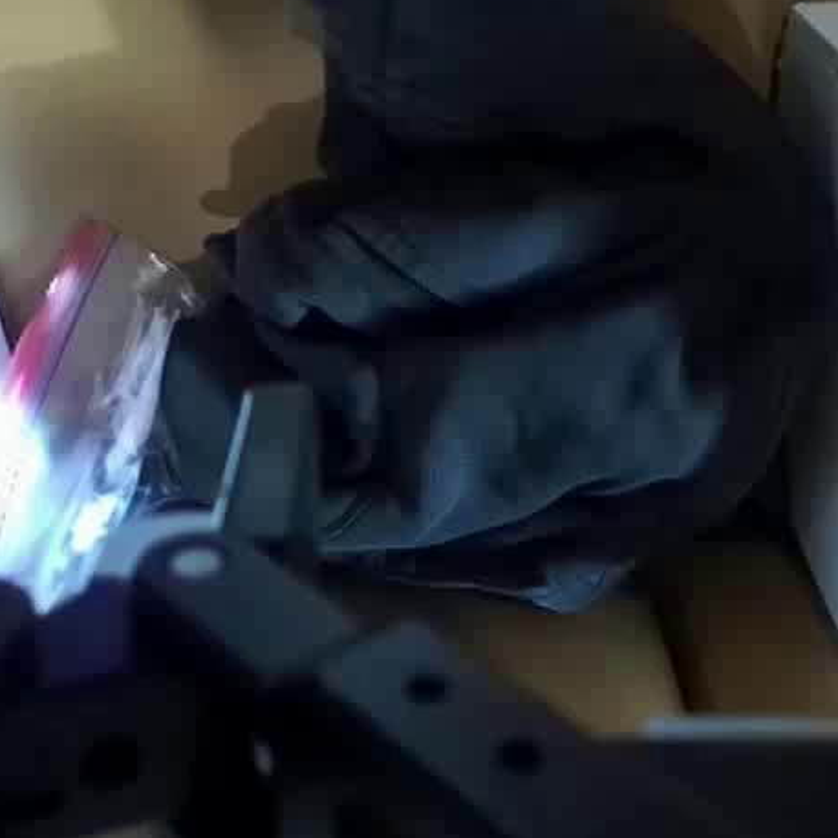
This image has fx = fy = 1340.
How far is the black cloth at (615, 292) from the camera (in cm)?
75.4
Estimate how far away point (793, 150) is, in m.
0.742
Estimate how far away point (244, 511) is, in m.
0.128
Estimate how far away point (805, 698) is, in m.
0.768
